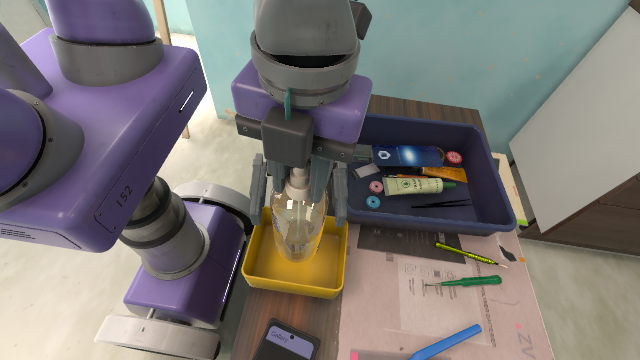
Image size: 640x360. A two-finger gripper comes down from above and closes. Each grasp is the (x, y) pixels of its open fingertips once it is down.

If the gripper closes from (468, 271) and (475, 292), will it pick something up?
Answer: Yes

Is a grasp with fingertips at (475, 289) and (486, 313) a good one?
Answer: No

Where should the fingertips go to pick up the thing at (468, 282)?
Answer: [[458, 271], [467, 293]]

